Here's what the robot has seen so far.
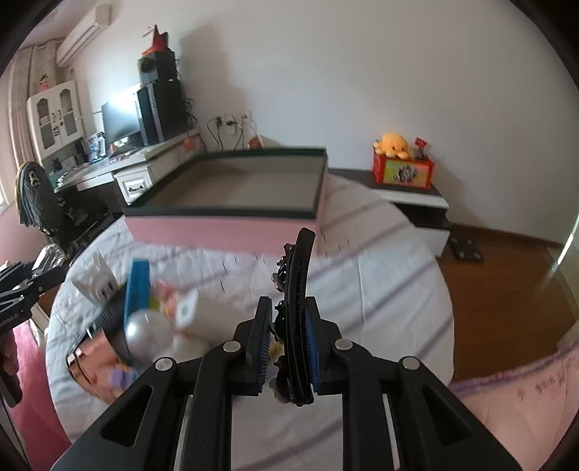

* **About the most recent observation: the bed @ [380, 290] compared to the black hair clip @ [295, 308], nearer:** The black hair clip.
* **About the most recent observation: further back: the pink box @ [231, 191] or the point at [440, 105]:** The point at [440, 105].
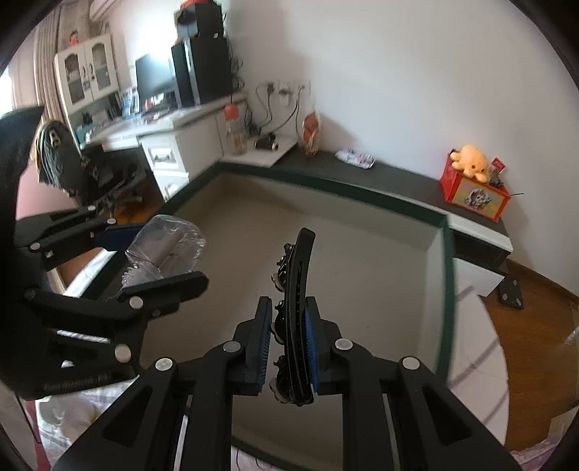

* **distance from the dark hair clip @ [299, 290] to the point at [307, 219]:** 152 millimeters.
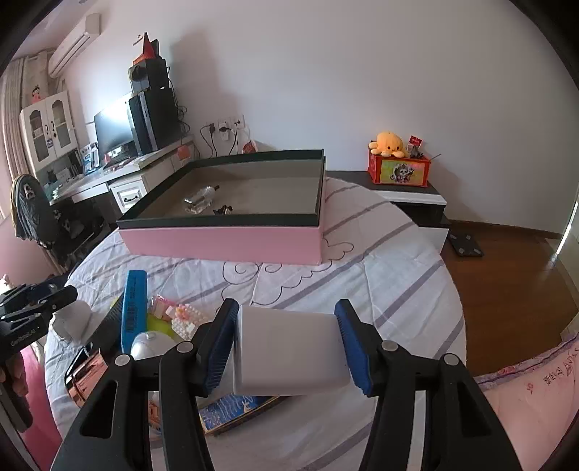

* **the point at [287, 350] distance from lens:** 86 millimeters.
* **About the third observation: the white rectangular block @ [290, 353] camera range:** 85 millimeters.
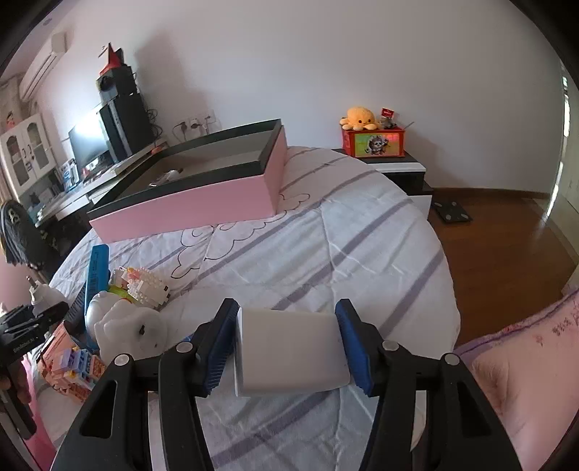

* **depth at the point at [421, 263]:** 139 millimeters.
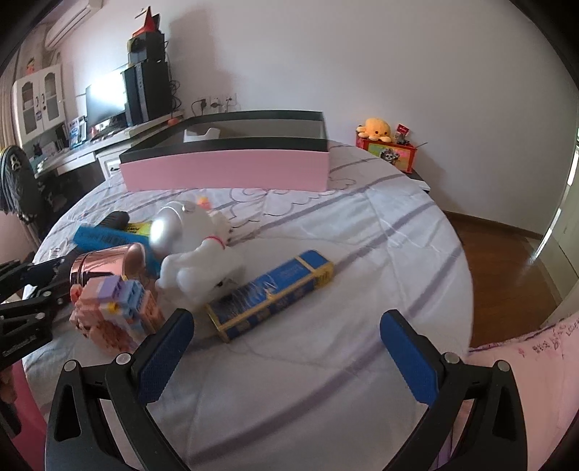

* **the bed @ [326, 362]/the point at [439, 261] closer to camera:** The bed @ [326, 362].
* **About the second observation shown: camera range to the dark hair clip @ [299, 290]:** 112 millimeters.
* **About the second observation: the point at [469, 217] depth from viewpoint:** 711 millimeters.
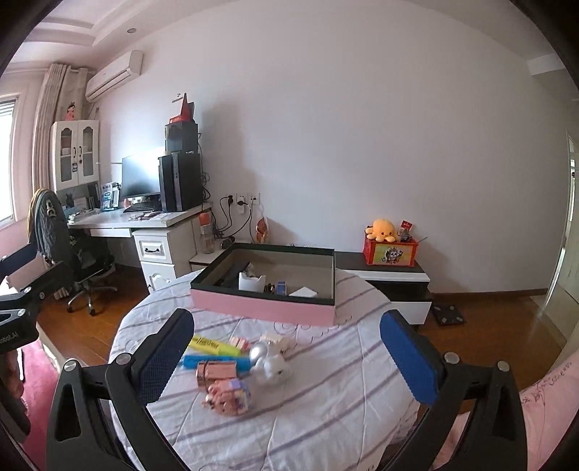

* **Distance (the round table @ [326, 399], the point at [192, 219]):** 1311 millimeters.
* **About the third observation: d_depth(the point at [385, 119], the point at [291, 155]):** 641 millimeters.
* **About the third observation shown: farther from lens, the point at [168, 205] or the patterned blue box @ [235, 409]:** The point at [168, 205].
